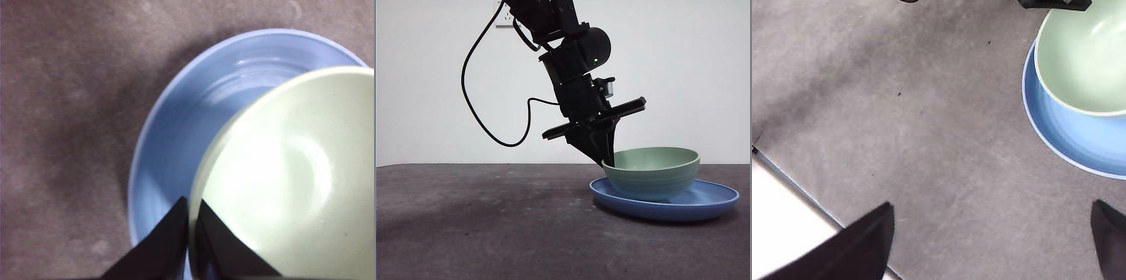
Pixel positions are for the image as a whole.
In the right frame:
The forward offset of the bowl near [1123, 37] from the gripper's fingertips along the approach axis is 27 centimeters.
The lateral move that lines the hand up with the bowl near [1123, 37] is 12 centimeters right.
